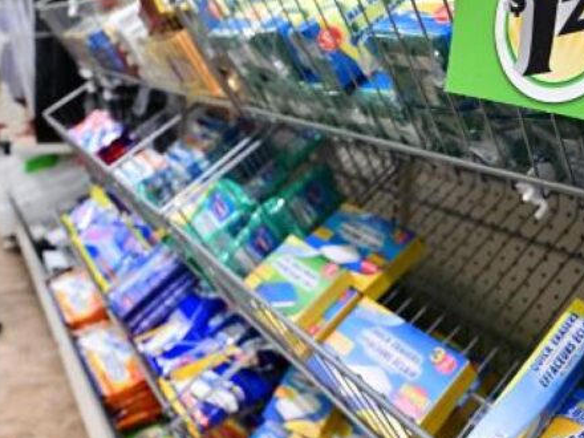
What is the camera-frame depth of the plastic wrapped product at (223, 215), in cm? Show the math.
Opposite edges: (241, 184), (202, 241)
True size across the line of sight ≈ 14.2 cm
Size in pixels = sqrt((241 - 202)^2 + (241 - 184)^2) = 69 px
Focal length ≈ 610 px
Depth = focal length * true size / size in pixels = 610 * 14.2 / 69 = 125.5 cm
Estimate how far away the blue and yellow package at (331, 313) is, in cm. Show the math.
Opposite edges: (356, 289), (312, 336)
True size across the line of sight ≈ 10.1 cm
Size in pixels = sqrt((356 - 312)^2 + (336 - 289)^2) = 64 px
Depth = focal length * true size / size in pixels = 610 * 10.1 / 64 = 96.3 cm
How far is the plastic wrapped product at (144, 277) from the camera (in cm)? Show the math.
Opposite edges: (110, 310), (175, 252)
True size across the line of sight ≈ 24.2 cm
Size in pixels = sqrt((175 - 110)^2 + (310 - 252)^2) = 87 px
Depth = focal length * true size / size in pixels = 610 * 24.2 / 87 = 169.7 cm
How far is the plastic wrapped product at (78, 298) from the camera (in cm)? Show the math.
Opposite edges: (67, 271), (89, 324)
True size across the line of sight ≈ 22.5 cm
Size in pixels = sqrt((89 - 67)^2 + (324 - 271)^2) = 57 px
Depth = focal length * true size / size in pixels = 610 * 22.5 / 57 = 240.8 cm
